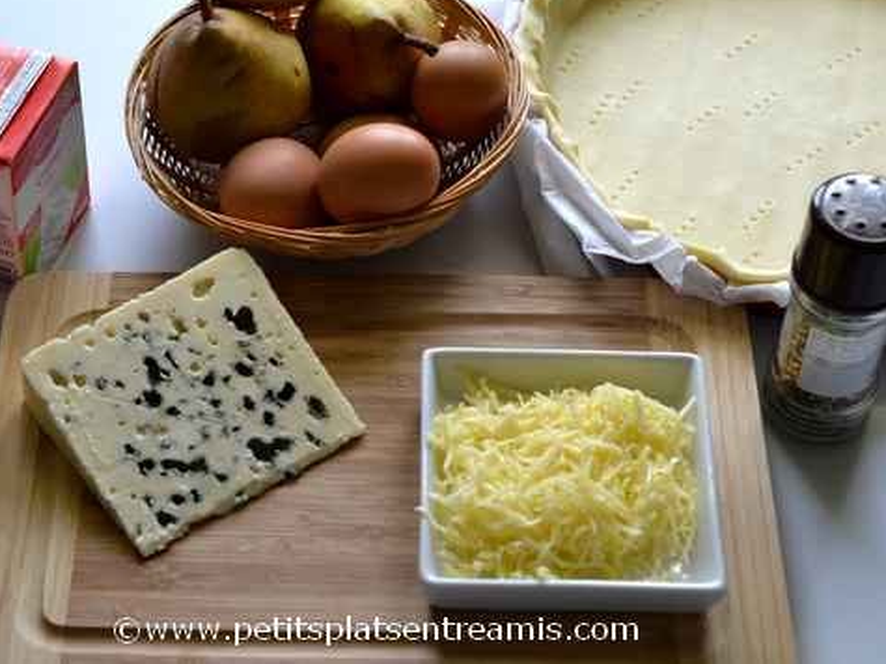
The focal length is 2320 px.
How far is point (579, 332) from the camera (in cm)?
107.9
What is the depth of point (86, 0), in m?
1.249
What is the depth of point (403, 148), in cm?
104.3
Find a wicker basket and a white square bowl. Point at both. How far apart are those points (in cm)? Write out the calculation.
Wicker basket: pixel (338, 237), depth ≈ 105.3 cm
White square bowl: pixel (584, 375), depth ≈ 103.5 cm
Gap in the image plane ≈ 12.6 cm
Depth gap = 105.3 - 103.5 = 1.8 cm
Total distance = √(gap in the image plane² + depth gap²) = √(12.6² + 1.8²) = 12.7 cm
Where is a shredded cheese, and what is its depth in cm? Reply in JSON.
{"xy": [562, 485], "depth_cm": 96.5}
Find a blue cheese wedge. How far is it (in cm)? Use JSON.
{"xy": [187, 400], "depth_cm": 102.6}
